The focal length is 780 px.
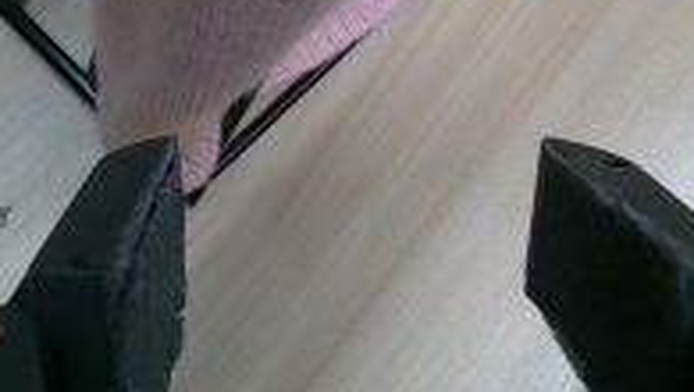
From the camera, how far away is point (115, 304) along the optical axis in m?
0.071

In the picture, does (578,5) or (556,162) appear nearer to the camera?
(556,162)

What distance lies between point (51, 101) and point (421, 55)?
0.089 metres

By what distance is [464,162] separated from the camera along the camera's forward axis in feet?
0.610

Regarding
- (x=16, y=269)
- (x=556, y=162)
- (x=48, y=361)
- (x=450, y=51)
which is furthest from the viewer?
(x=450, y=51)

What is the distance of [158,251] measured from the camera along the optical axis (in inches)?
3.44

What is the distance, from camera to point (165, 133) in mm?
100

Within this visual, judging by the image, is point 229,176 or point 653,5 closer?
point 229,176

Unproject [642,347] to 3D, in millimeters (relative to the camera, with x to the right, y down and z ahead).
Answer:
(30, 15, 81)

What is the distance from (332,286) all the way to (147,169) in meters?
0.089

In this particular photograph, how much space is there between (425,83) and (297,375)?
75 mm

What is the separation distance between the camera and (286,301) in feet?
0.562

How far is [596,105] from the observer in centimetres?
19.5

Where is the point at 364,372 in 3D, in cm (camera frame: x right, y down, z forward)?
(0.4, 3.8, 17.1)

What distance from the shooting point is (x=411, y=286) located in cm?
17.7

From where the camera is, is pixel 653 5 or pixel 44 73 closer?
pixel 44 73

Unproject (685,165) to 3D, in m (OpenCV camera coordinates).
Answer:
(0.083, -0.008, 0.195)

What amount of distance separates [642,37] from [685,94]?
0.70 inches

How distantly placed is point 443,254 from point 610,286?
9.2 cm

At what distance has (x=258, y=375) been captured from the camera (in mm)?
167

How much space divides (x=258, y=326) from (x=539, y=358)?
0.207 feet

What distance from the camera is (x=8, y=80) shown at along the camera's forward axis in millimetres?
171

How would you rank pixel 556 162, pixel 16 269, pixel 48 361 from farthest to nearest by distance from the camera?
pixel 16 269
pixel 556 162
pixel 48 361
